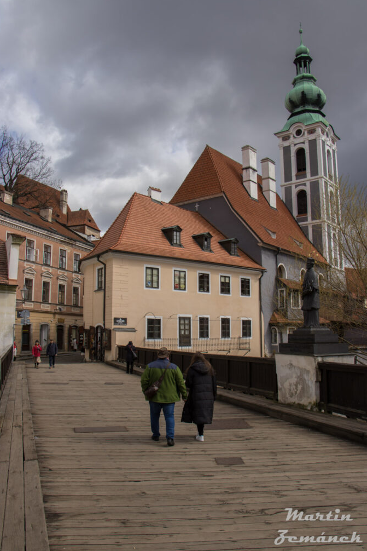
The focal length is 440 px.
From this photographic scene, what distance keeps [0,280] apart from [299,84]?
40.7 metres

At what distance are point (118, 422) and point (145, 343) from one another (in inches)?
685

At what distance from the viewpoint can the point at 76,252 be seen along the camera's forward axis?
1824 inches

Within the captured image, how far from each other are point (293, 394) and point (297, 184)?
1551 inches

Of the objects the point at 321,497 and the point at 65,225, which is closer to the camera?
the point at 321,497

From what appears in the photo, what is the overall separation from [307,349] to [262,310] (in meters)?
23.9

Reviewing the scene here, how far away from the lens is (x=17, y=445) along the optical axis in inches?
244

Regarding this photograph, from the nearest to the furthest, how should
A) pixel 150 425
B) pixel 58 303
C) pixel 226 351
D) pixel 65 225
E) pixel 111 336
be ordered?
pixel 150 425 → pixel 111 336 → pixel 226 351 → pixel 58 303 → pixel 65 225

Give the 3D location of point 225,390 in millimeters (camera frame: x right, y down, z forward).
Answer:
(1169, 3182, 12277)

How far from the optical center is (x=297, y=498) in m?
4.64

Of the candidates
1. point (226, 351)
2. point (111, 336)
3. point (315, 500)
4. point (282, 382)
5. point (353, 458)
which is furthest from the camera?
point (226, 351)

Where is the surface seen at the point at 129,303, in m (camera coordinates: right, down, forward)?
(-3.11, 1.61, 25.70)

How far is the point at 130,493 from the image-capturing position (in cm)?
475

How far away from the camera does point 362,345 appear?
91.0ft

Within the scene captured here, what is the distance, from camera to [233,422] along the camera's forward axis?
8.79m

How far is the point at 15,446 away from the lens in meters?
6.15

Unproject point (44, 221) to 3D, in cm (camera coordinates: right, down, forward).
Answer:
(-1409, -546, 4490)

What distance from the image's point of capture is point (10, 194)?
40840 mm

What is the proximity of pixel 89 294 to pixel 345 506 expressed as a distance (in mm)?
25006

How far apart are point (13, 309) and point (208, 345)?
13.3 metres

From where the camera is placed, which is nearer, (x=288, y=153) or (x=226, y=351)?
(x=226, y=351)

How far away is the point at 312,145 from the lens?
1775 inches

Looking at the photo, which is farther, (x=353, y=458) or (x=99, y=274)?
(x=99, y=274)
